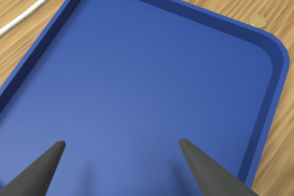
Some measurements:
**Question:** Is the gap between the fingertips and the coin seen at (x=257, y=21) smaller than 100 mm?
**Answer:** no

